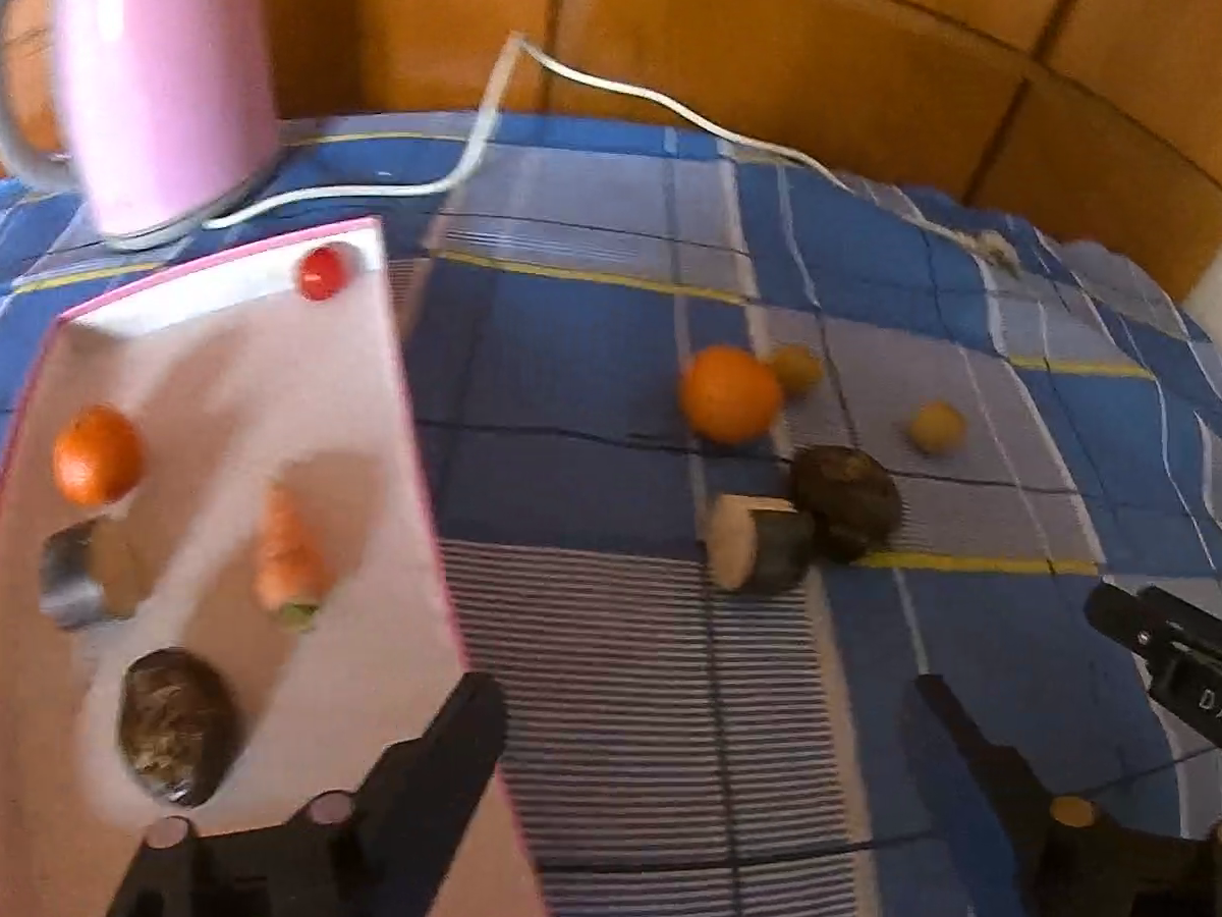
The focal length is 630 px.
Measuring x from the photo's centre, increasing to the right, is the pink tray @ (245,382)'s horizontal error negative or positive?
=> Negative.
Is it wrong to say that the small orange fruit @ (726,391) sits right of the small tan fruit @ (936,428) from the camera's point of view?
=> Yes.
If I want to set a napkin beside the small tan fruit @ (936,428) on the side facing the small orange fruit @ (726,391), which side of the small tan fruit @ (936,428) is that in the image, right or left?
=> Left.
